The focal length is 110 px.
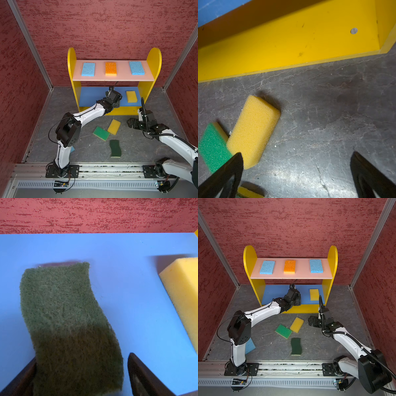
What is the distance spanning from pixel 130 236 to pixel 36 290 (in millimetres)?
162

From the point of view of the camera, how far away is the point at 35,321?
8.5 cm

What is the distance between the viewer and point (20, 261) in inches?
4.97

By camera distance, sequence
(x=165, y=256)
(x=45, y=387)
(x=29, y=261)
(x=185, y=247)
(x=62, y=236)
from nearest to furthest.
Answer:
(x=45, y=387) < (x=29, y=261) < (x=62, y=236) < (x=165, y=256) < (x=185, y=247)

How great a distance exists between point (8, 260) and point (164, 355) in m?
0.20

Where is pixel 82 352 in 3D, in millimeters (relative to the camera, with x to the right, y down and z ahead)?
(-13, 41, 86)

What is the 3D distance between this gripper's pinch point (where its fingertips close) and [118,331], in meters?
0.04

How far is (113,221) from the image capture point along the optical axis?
0.35 m

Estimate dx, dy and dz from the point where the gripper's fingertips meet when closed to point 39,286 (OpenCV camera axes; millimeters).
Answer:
(-45, -59, 6)

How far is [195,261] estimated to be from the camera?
14.5 cm

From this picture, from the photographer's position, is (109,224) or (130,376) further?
(109,224)

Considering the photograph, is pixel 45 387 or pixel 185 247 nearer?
pixel 45 387

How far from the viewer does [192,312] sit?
0.13 m

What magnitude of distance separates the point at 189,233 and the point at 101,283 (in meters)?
0.20

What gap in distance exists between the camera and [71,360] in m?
0.08

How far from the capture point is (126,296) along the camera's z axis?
0.463ft

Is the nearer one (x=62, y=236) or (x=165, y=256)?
(x=62, y=236)

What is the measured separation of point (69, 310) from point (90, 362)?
0.04 m

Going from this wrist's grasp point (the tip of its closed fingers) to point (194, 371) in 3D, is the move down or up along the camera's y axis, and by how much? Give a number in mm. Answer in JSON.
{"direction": "down", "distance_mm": 20}

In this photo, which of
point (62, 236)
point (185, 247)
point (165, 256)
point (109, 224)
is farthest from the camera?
point (109, 224)

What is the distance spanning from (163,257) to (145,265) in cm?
4.0

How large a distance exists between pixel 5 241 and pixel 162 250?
0.23 meters

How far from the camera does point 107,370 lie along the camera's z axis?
8.6cm

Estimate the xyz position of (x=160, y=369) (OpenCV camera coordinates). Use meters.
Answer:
(0.058, 0.066, 0.117)

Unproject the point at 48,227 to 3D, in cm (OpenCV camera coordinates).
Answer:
(-15.1, -19.3, 31.2)

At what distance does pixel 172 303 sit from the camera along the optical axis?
0.15 metres

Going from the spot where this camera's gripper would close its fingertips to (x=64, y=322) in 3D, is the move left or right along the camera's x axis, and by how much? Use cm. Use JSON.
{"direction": "left", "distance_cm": 1.7}
